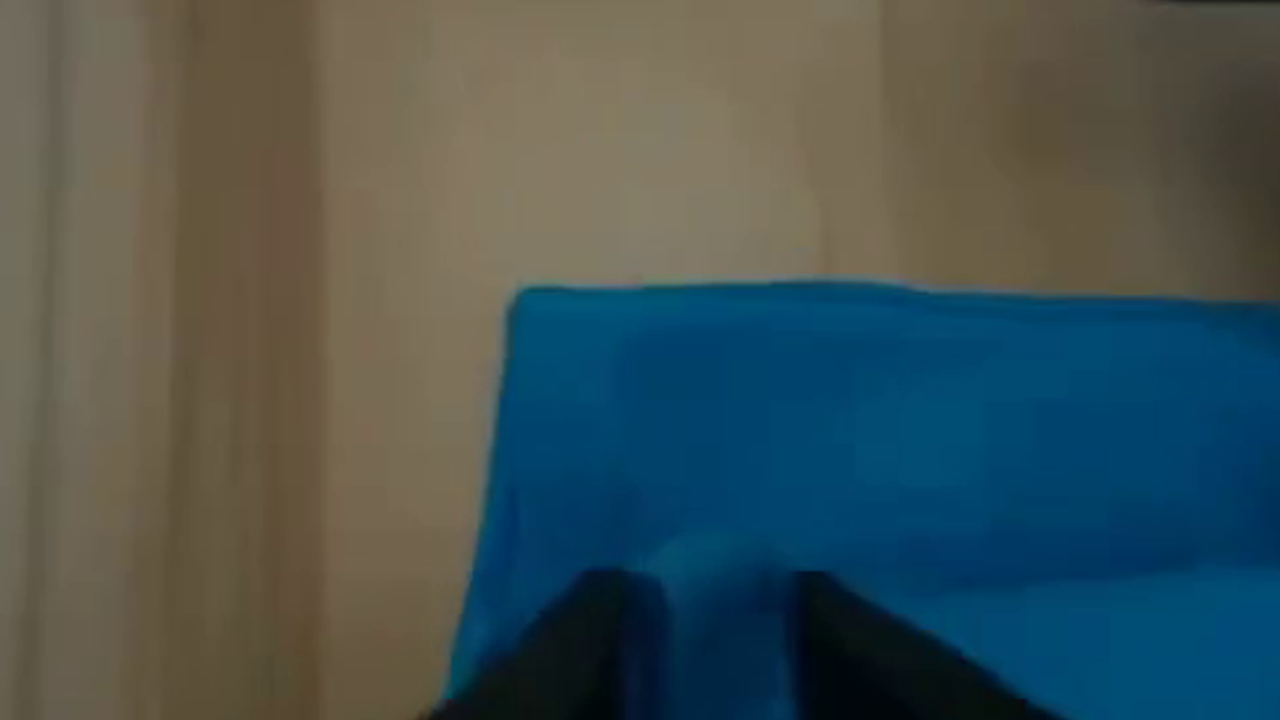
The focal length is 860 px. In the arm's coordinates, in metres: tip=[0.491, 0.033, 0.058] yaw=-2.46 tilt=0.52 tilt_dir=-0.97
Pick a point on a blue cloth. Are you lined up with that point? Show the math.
Blue cloth: pixel (1153, 492)
Where the gripper would land: (695, 614)
Gap right in the picture: about 0.083 m
Gap up in the picture: about 0.021 m
Picture right, in the arm's axes = (cos(yaw), sin(yaw)) = (cos(-2.46), sin(-2.46)) = (-0.777, -0.630)
Picture up, in the arm's axes = (-sin(yaw), cos(yaw)) = (0.630, -0.777)
Move = gap right * picture right + gap up * picture up = 0.083 * (-0.777, -0.630) + 0.021 * (0.630, -0.777) = (-0.051, -0.069) m
New position = tip + move = (0.491, 0.033) + (-0.051, -0.069) = (0.440, -0.036) m
Length of the move = sqrt((-0.051)^2 + (-0.069)^2) = 0.086 m
Lined up (within 0.02 m)? 0.086 >= 0.02, so no
